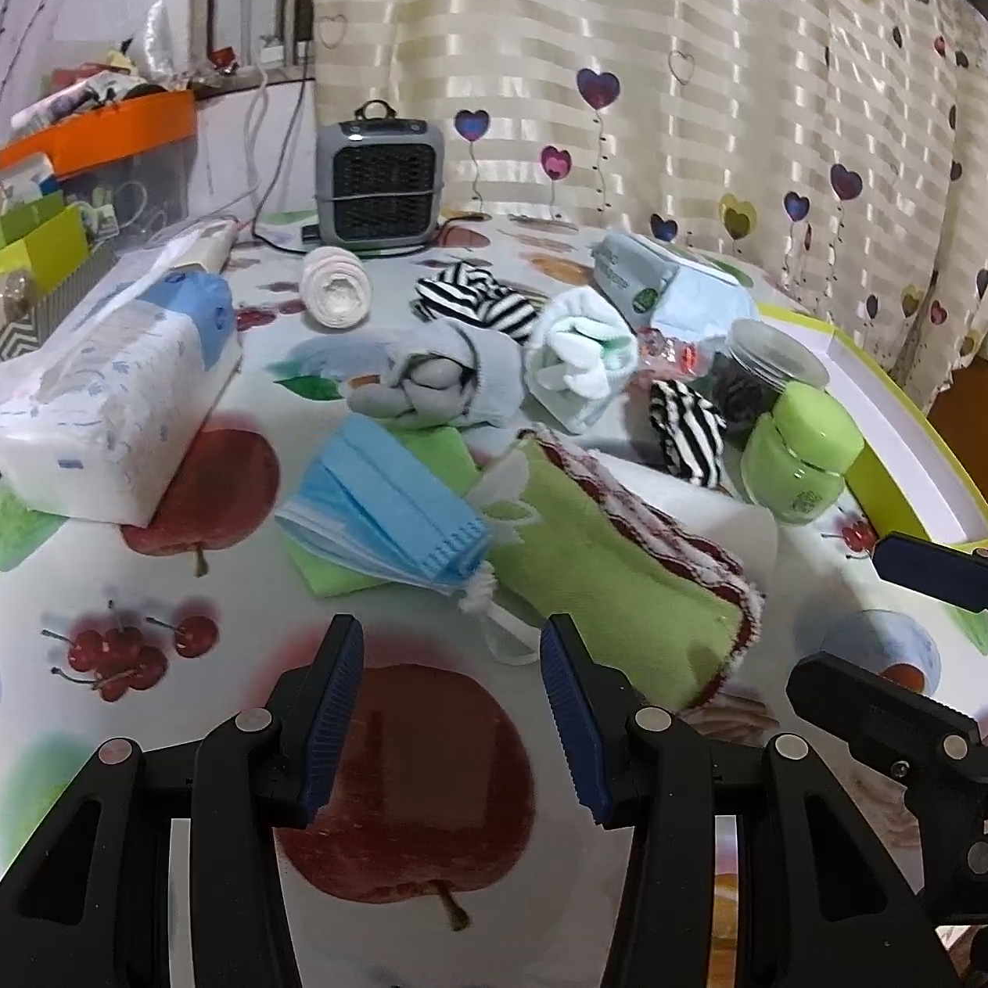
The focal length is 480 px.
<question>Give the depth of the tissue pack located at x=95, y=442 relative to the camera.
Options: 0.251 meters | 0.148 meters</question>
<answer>0.148 meters</answer>
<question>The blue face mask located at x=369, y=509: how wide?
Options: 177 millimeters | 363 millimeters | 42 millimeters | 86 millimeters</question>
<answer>42 millimeters</answer>
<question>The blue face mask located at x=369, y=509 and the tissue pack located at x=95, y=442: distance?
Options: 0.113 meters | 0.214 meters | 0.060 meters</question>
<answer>0.113 meters</answer>
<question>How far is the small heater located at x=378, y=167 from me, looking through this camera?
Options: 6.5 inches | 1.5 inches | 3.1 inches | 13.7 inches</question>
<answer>13.7 inches</answer>
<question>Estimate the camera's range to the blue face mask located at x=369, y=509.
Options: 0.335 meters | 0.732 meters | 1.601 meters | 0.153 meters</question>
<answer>0.153 meters</answer>
